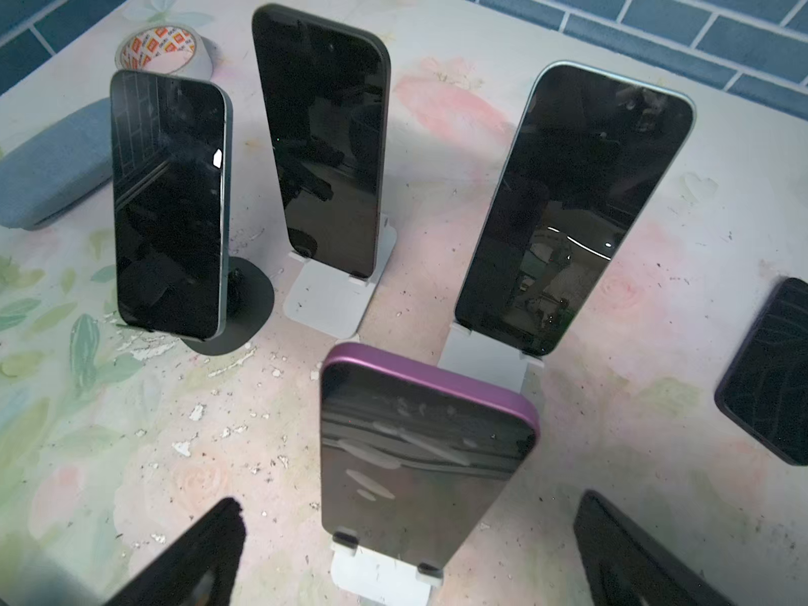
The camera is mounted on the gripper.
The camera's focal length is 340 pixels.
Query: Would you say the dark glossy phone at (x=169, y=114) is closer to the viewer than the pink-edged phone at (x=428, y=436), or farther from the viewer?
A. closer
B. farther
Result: B.
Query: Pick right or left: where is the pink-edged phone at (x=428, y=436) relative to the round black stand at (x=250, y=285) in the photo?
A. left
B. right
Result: B.
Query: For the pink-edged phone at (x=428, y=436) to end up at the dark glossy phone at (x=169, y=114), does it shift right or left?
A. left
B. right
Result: A.
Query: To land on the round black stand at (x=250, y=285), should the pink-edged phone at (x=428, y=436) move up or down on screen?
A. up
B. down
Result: A.
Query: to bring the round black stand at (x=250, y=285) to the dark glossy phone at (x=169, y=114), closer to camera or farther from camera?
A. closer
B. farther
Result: A.
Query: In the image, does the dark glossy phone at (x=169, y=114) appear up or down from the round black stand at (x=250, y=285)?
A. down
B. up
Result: B.
